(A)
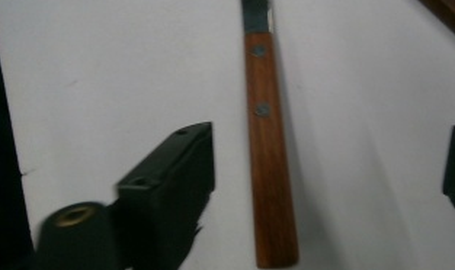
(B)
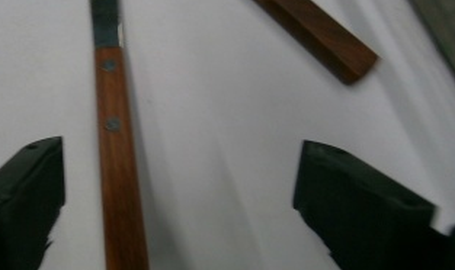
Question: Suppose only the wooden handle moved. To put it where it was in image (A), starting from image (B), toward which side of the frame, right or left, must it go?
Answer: Right.

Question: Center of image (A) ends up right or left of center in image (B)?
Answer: Left.

